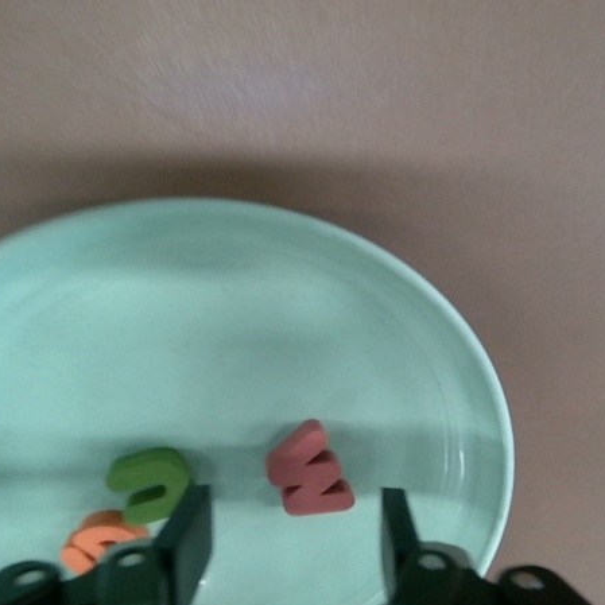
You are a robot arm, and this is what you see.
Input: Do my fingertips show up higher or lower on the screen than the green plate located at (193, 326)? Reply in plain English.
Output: The fingertips are lower in the photo.
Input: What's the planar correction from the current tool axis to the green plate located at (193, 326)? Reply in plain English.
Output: You'd move 0.033 meters to the left and 0.059 meters up.
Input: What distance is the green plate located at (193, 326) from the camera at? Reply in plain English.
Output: Roughly 0.162 meters from the viewpoint.
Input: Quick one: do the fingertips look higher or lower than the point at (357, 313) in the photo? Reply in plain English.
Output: In the photo, the fingertips appear lower than the point at (357, 313).
